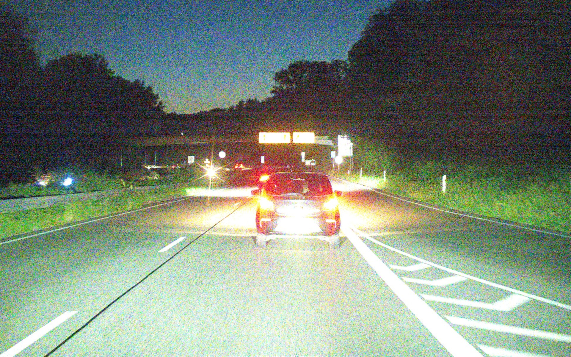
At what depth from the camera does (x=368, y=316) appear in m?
10.7

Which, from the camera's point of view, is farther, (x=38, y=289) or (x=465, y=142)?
(x=465, y=142)

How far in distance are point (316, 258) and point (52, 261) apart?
4.46m

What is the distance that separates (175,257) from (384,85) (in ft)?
199

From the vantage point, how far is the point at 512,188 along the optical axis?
37.1 m

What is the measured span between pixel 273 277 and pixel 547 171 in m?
25.9

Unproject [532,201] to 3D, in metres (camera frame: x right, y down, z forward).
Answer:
(7.86, 0.84, 32.14)

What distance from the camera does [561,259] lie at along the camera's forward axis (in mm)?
17773

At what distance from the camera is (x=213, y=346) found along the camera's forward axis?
28.5ft

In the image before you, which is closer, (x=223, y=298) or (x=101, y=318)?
(x=101, y=318)

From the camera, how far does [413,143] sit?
77.9 m

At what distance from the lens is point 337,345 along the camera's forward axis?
8.84 meters

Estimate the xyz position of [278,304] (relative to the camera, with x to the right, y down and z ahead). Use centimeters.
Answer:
(-6, 146, 1156)

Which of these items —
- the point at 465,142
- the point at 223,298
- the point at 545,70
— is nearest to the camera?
the point at 223,298

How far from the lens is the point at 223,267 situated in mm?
15751

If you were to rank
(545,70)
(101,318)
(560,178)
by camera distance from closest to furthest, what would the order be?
(101,318), (545,70), (560,178)

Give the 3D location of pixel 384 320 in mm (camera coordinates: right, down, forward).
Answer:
(1040, 1493, 10521)

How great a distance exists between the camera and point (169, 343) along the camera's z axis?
8865mm

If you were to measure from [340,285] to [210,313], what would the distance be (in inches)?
127

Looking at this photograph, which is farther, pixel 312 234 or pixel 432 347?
pixel 312 234

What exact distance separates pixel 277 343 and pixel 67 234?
15.4 metres

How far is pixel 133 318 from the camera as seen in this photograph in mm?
10399

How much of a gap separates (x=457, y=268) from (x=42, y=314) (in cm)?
772
